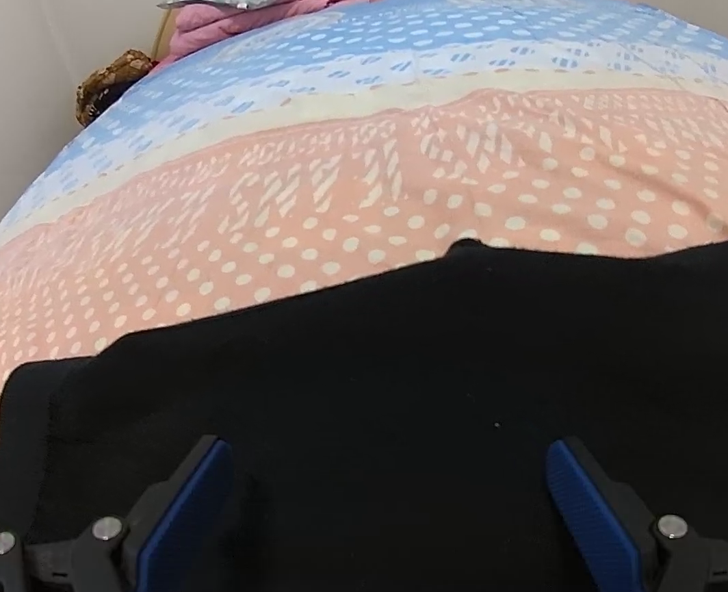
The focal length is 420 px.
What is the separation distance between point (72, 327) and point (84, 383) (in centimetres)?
10.1

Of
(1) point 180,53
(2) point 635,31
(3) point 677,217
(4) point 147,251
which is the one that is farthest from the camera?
(1) point 180,53

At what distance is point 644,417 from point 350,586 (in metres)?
0.101

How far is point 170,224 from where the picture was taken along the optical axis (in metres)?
0.295

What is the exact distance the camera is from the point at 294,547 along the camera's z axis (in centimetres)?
10.4

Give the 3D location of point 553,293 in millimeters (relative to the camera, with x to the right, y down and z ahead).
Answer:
(64, -1, 132)

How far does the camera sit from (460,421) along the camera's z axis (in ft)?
0.386

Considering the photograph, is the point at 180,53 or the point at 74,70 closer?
the point at 180,53

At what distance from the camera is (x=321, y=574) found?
0.097m

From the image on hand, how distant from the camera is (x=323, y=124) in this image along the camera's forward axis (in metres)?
0.348

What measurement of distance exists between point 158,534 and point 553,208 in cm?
20.8

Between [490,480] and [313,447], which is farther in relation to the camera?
[313,447]

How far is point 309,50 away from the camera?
601 millimetres

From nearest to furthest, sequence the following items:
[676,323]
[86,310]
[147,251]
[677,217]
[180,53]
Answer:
[676,323], [677,217], [86,310], [147,251], [180,53]

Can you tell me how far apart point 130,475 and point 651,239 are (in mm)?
244

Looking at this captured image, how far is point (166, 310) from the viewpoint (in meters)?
0.223

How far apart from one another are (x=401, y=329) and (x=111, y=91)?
5.779 feet

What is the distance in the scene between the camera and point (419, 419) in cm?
12.1

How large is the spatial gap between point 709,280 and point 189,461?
186 millimetres

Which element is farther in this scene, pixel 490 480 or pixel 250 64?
pixel 250 64

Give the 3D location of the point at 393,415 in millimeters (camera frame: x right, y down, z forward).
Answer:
(9, 36, 124)

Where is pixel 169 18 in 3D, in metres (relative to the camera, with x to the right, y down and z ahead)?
(-0.858, -1.217, 1.390)

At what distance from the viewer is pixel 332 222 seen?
24.4 cm
